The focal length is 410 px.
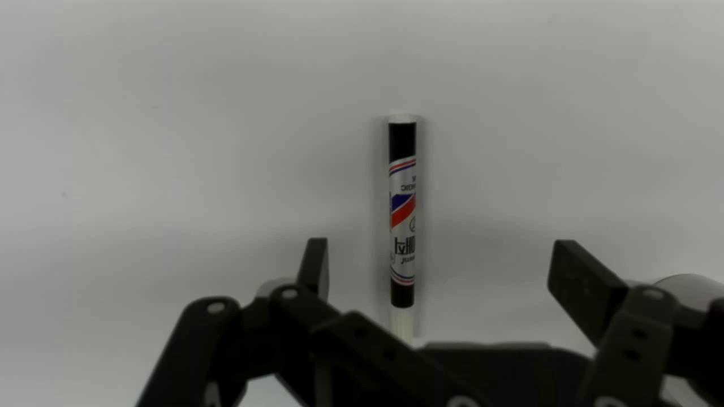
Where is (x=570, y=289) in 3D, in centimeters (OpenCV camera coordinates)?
(7.2, 2.9, 14.5)

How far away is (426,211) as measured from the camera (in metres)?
0.258

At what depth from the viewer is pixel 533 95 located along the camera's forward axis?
23.8 cm

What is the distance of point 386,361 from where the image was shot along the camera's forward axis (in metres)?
0.083

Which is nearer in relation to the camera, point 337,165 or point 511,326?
point 337,165

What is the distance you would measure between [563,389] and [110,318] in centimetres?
28.4

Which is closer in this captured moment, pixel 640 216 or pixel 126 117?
pixel 126 117

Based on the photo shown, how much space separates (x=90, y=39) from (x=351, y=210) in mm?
171

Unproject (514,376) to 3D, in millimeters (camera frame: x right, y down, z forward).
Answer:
(32, 36, 87)

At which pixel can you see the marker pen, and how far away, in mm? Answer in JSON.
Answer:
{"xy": [403, 214], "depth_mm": 241}

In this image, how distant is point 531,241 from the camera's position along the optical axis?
10.45 inches

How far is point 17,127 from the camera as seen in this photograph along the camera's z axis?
23.6 cm

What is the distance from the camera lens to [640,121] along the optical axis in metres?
0.244

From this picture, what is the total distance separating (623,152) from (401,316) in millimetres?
168

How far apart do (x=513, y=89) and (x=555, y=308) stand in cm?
14.9

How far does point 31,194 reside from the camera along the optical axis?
0.814 feet

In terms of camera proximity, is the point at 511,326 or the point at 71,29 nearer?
the point at 71,29

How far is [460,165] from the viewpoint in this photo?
0.818ft
